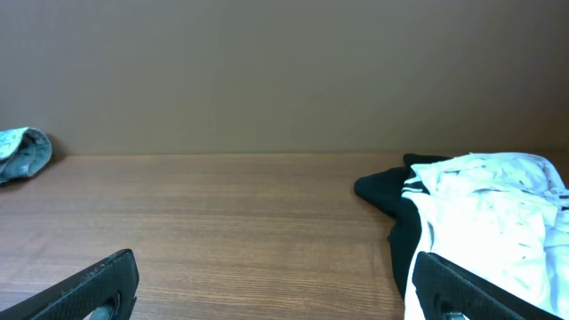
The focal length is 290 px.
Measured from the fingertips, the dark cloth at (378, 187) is 39.9 centimetres away.
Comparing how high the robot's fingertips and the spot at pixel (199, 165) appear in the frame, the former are lower.
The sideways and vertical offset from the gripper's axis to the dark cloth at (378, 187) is 15.3 centimetres to the right and 16.2 centimetres down.
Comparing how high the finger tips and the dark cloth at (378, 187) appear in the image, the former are lower.
